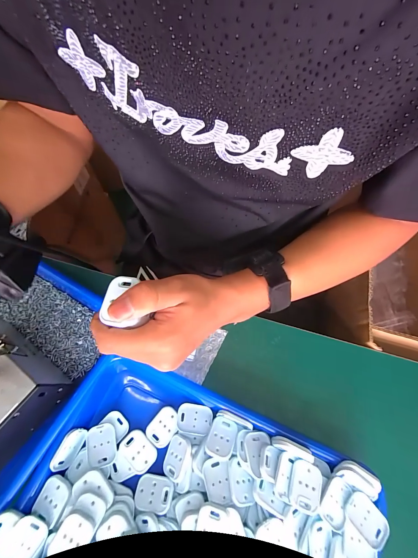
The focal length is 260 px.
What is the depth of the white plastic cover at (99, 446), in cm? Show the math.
Edge pixels: (101, 424), (101, 468)
Physical span ≈ 4.7 cm
Apparent span = 468 − 424 = 44 px
Distance = focal length × physical span ÷ apparent span = 260 × 4.7 ÷ 44 = 27.8 cm
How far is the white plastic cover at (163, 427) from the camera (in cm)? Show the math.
Edge pixels: (176, 411), (151, 442)
Physical span ≈ 4.5 cm
Apparent span = √((176 − 151)² + (442 − 411)²) = 40 px
Distance = focal length × physical span ÷ apparent span = 260 × 4.5 ÷ 40 = 29.2 cm
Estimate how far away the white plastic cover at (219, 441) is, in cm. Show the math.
Edge pixels: (229, 419), (214, 457)
Physical span ≈ 4.4 cm
Apparent span = √((229 − 214)² + (457 − 419)²) = 41 px
Distance = focal length × physical span ÷ apparent span = 260 × 4.4 ÷ 41 = 27.9 cm
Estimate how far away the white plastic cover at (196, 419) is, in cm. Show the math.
Edge pixels: (177, 419), (212, 419)
Physical span ≈ 4.0 cm
Apparent span = 212 − 177 = 35 px
Distance = focal length × physical span ÷ apparent span = 260 × 4.0 ÷ 35 = 29.7 cm
